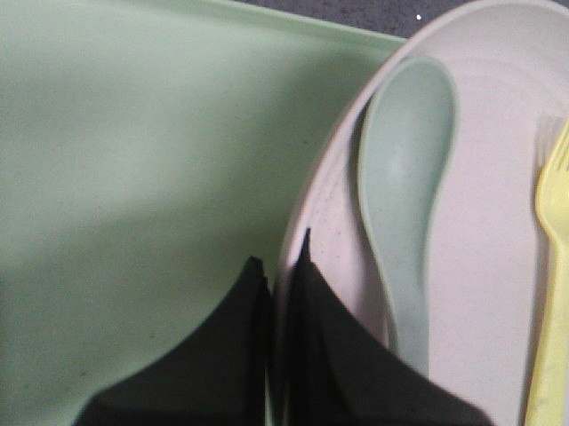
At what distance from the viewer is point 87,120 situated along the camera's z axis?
176 mm

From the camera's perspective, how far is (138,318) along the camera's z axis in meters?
0.174

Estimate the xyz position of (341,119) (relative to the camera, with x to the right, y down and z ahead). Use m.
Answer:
(0.017, -0.022, 0.127)

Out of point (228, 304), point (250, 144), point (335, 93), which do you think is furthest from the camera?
point (335, 93)

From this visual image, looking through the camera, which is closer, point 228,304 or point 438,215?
point 228,304

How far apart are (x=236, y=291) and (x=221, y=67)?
0.144 meters

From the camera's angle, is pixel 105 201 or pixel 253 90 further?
pixel 253 90

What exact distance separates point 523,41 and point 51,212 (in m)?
0.195

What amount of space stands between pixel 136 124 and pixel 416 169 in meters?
0.117

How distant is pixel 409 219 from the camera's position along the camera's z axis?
16.6 cm

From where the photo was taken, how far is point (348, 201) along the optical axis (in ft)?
0.506

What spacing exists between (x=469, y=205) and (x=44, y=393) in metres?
0.179

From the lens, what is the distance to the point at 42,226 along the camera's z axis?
161mm

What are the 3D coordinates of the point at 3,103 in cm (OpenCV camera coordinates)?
(-10.3, -3.3, 16.0)

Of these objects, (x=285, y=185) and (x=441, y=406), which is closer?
(x=441, y=406)

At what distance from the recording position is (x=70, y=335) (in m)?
0.160

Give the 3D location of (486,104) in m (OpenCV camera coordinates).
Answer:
(0.086, -0.038, 0.187)

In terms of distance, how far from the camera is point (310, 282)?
0.341 feet

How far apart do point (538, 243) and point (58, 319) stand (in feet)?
0.687

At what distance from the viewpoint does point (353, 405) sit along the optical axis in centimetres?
6.0

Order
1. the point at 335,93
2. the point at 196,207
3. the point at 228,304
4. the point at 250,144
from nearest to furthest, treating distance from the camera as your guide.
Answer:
the point at 228,304 → the point at 196,207 → the point at 250,144 → the point at 335,93

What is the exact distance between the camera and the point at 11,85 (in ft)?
0.533

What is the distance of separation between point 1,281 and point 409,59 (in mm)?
159
